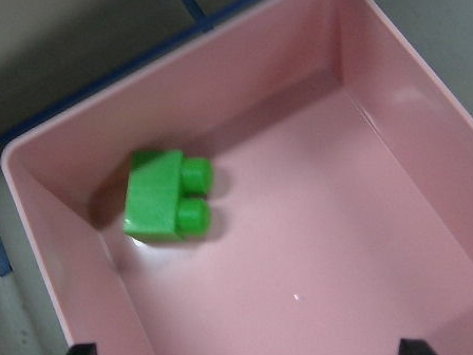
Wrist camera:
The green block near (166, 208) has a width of 2.2 inches.
